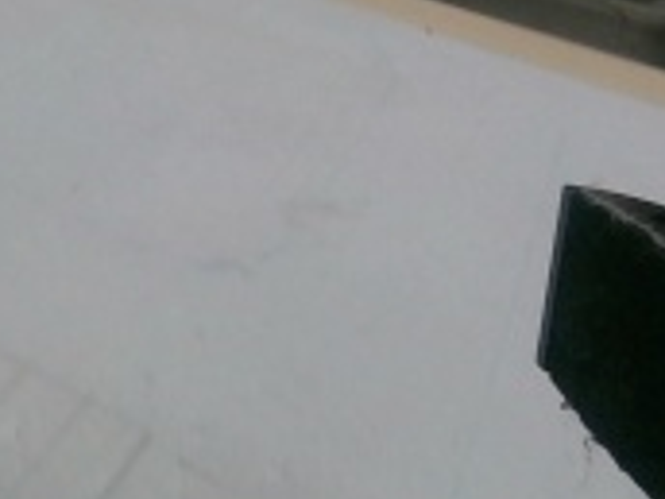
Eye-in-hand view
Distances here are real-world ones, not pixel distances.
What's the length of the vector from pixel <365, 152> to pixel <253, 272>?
8.2 cm
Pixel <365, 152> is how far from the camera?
32.7 cm
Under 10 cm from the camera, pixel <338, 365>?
no
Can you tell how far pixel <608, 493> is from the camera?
24.0 cm
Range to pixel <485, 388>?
25.6 cm
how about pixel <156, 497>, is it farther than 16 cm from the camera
yes
